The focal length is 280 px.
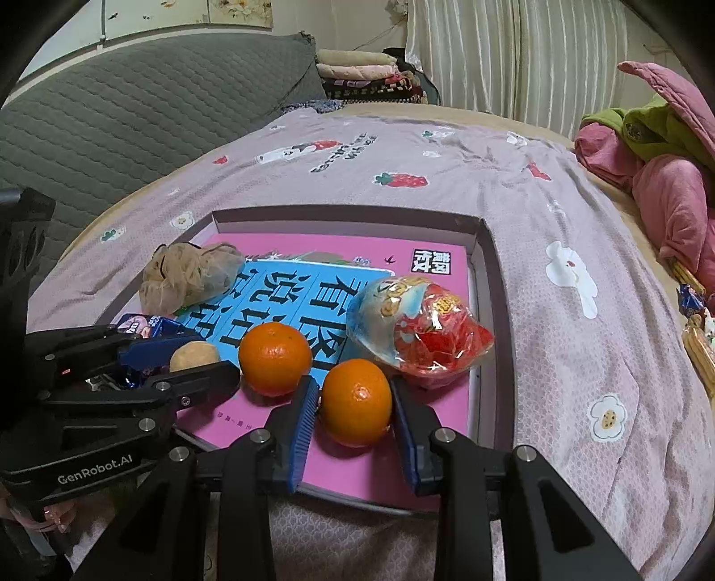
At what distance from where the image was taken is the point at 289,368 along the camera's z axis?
0.420 ft

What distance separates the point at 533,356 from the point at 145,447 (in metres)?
0.201

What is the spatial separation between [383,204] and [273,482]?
30.9 centimetres

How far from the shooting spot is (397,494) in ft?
0.332

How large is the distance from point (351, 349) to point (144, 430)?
120 mm

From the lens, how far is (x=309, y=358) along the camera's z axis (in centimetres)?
13.8

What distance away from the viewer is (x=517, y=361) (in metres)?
0.146

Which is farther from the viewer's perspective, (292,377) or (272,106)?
(272,106)

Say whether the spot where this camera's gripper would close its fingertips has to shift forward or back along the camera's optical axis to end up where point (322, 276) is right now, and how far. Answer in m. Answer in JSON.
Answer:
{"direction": "forward", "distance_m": 0.086}

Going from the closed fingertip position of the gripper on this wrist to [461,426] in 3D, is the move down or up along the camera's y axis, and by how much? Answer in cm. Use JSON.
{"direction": "down", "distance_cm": 1.9}

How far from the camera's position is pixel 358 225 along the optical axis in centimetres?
25.3

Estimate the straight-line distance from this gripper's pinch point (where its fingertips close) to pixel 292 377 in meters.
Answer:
0.032

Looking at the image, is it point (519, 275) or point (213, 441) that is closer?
point (213, 441)

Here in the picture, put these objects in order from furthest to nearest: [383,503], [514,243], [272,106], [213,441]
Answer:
[272,106] → [514,243] → [213,441] → [383,503]

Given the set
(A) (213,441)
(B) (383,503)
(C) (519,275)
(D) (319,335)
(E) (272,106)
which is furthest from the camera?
(E) (272,106)

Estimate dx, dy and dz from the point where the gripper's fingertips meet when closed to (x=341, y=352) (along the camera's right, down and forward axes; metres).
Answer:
(-0.009, -0.013, 0.032)

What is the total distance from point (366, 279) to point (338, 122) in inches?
29.26

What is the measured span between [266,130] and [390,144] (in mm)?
457

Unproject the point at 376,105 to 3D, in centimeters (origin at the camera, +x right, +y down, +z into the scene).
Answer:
(11.1, -107.3, 112.2)

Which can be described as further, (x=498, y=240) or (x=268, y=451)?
(x=498, y=240)

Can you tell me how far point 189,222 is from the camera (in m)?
0.320

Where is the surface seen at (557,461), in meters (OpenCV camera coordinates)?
(0.104, 0.077, 0.096)

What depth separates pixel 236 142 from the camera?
0.649m

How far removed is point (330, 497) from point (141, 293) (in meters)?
0.235

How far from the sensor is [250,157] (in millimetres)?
501

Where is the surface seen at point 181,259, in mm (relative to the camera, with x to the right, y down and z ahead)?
(-136, -42, 182)

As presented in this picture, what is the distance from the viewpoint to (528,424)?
0.114 meters
